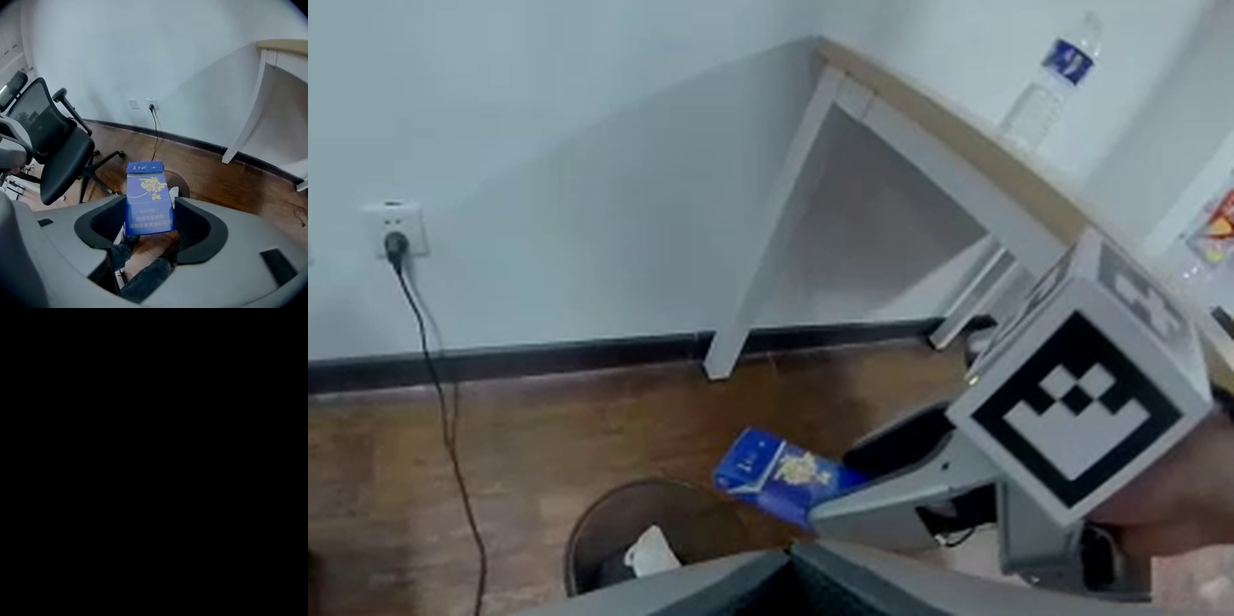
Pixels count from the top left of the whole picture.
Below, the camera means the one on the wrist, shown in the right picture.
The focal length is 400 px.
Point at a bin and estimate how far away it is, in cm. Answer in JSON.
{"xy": [623, 534], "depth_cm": 64.1}
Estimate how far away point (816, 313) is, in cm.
105.2
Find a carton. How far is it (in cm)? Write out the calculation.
Pixel: (781, 468)
Edges: (770, 512), (802, 448)
Apparent size = sqrt((802 - 770)^2 + (512 - 448)^2) = 72 px
True size: about 4.3 cm
Distance from the camera = focal length * true size / apparent size = 400 * 4.3 / 72 = 23.9 cm
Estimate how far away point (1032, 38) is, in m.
0.605
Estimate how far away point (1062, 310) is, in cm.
11.0
